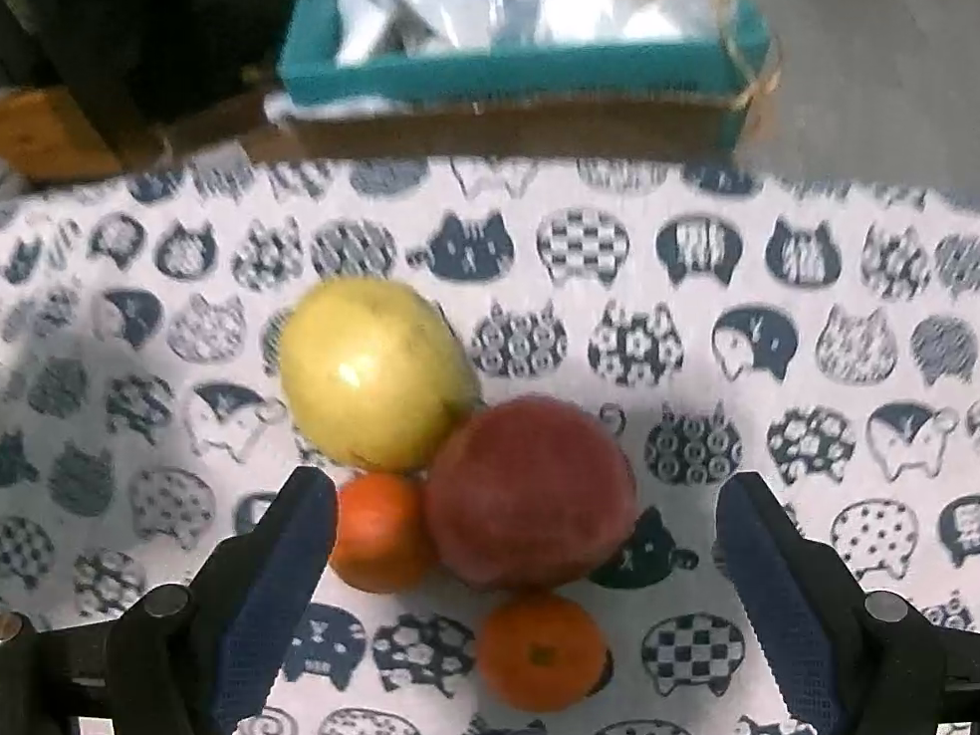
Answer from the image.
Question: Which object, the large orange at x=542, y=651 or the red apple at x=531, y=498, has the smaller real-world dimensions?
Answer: large orange

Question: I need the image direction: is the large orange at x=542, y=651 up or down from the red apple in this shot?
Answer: down

